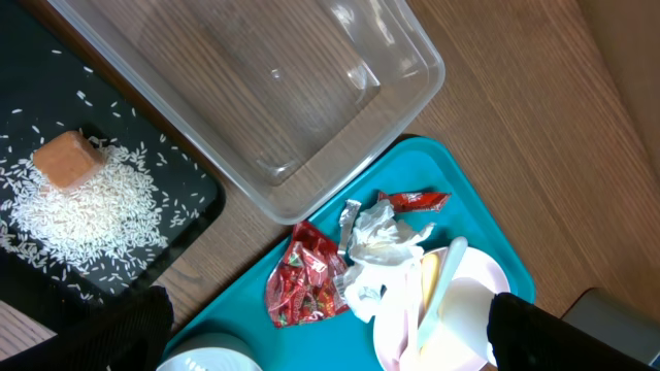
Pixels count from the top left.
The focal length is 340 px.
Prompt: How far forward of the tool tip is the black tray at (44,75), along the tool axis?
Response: Around 9 inches forward.

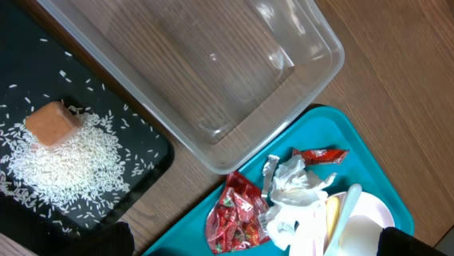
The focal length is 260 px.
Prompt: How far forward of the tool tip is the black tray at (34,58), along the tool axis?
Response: Around 9 inches forward.

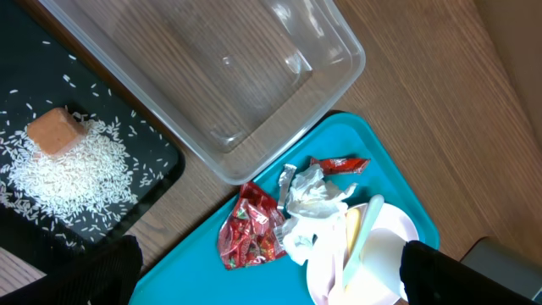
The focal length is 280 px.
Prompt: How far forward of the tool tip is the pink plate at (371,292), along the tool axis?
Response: Around 8 inches forward.

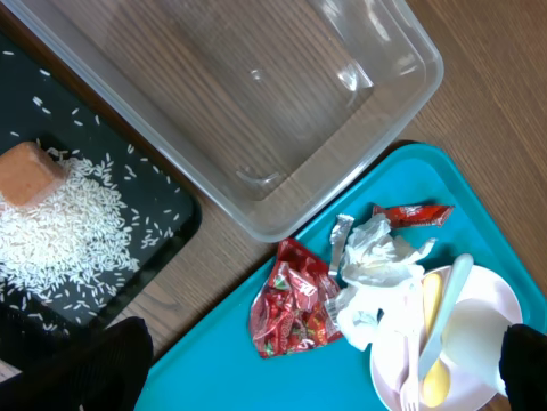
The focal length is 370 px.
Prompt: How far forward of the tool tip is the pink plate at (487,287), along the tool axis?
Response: Around 10 inches forward.

